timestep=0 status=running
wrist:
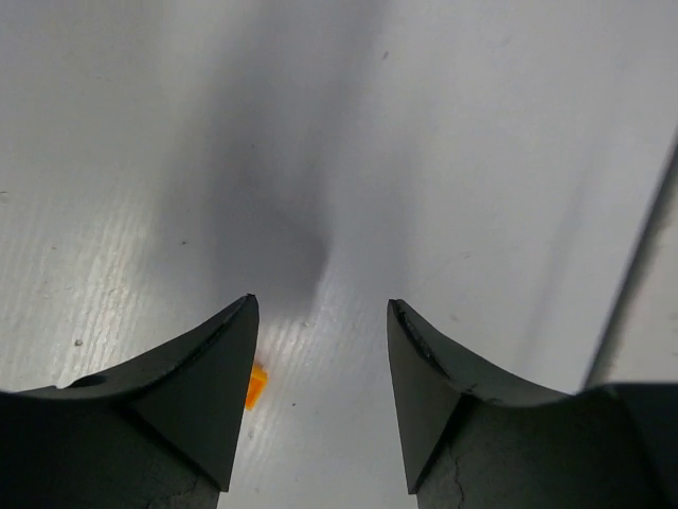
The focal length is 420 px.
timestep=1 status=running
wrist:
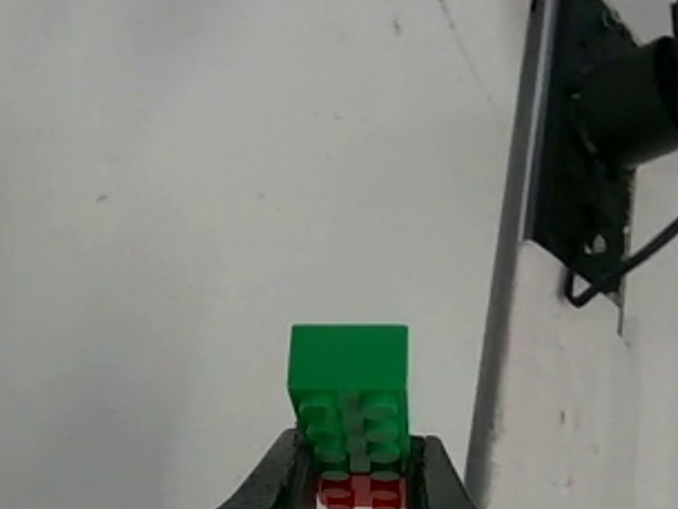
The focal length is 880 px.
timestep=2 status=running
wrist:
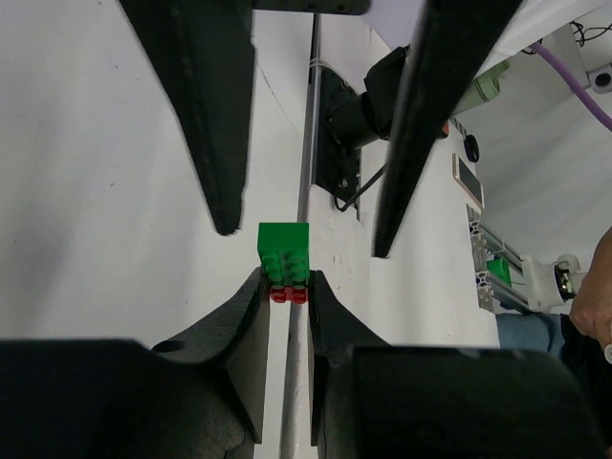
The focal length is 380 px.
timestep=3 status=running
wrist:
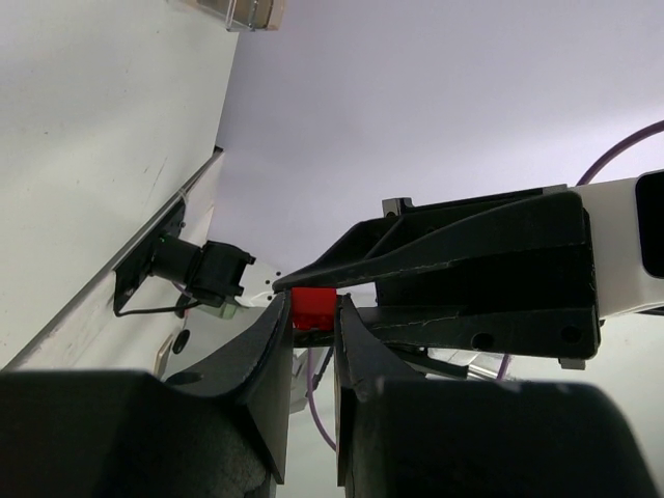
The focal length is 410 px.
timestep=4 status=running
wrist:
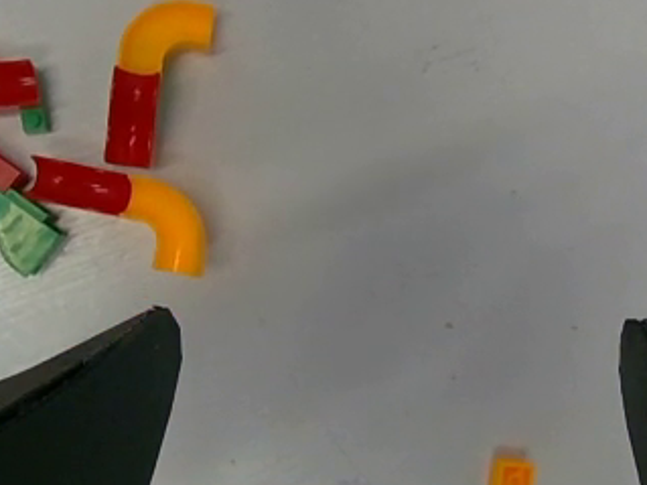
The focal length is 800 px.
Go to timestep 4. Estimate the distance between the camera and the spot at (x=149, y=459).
5.4 in
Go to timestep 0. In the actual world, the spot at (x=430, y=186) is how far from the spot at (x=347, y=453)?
5.7 in
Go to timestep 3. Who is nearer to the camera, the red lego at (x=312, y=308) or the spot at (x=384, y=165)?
The red lego at (x=312, y=308)
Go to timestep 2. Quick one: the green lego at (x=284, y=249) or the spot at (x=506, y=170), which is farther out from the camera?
The spot at (x=506, y=170)
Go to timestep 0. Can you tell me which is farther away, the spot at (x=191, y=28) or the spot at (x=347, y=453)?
The spot at (x=347, y=453)
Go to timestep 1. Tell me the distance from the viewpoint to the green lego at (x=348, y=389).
4.3 in
